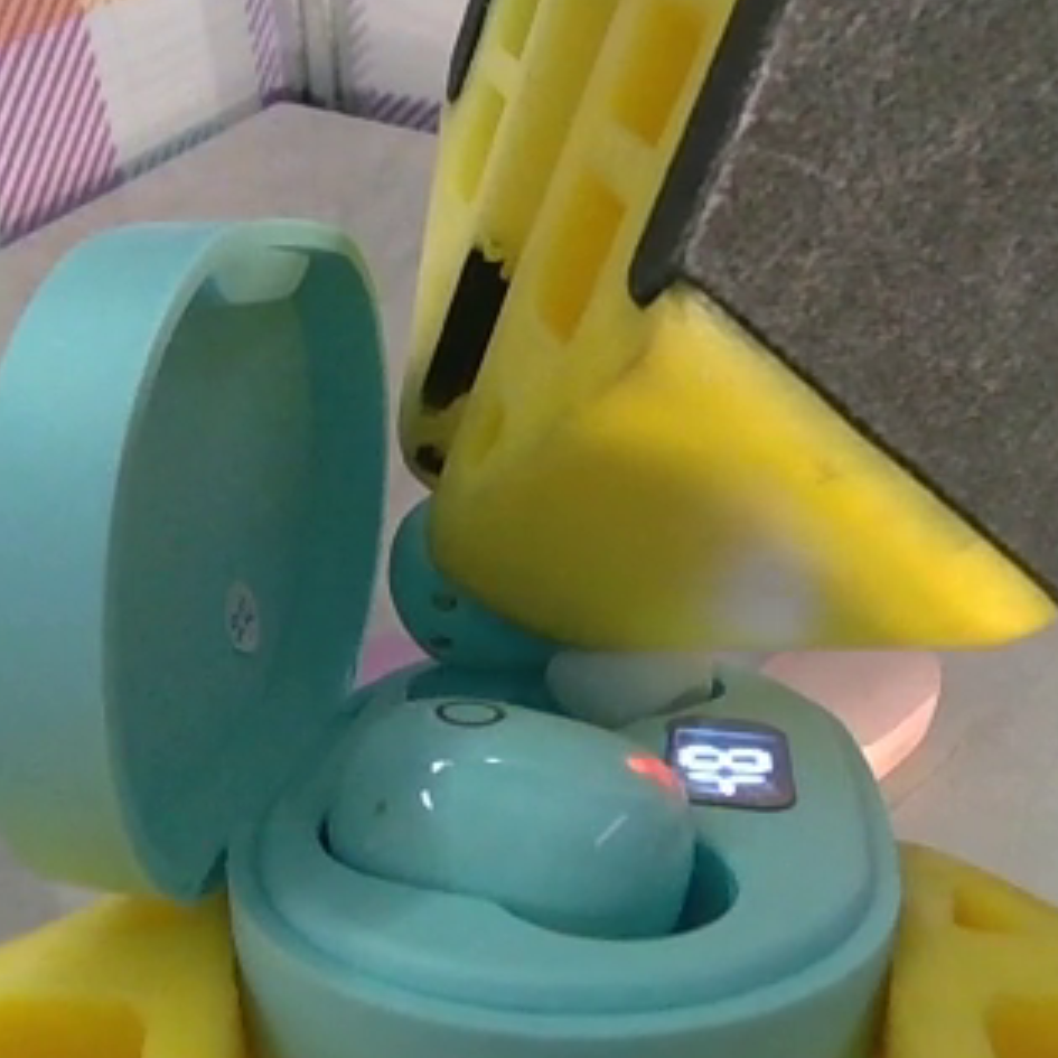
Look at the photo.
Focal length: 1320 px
Operator: Suppose the gripper picks items starting from the bottom of the frame and working up. Which of the lid at x=169, y=535 or the seated earbud at x=535, y=814 does it pick second? Return JSON.
Robot: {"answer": "the lid"}
Operator: If I put my fingers on the right side of the seated earbud at x=535, y=814, from the camera's view, are they between the seated earbud at x=535, y=814 and the lid at x=169, y=535? Return JSON.
Robot: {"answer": "no"}
Operator: If the seated earbud at x=535, y=814 tows the lid at x=169, y=535 behind it, which way is the pair heading in the image, left or right? Return JSON.
Robot: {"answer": "right"}
Operator: With y measured downward from the top of the image, whose center has the higher y number, the lid at x=169, y=535 or the seated earbud at x=535, y=814? Return JSON.
Robot: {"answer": "the seated earbud"}
